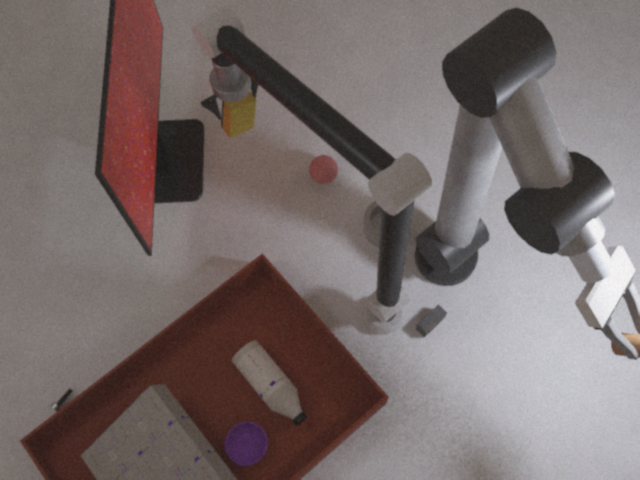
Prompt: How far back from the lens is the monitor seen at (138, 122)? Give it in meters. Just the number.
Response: 1.43

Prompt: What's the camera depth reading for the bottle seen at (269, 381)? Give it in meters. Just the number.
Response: 1.44

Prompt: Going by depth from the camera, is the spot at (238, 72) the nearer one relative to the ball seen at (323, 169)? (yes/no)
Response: Yes.

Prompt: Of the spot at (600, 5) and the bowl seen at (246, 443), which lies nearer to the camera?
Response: bowl seen at (246, 443)

